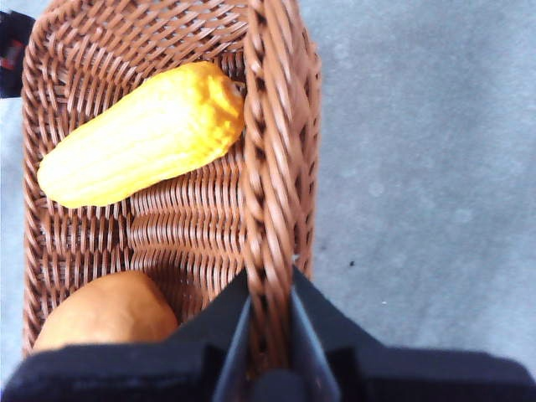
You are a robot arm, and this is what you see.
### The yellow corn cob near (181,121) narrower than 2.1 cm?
no

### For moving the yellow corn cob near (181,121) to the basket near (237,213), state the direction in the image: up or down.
down

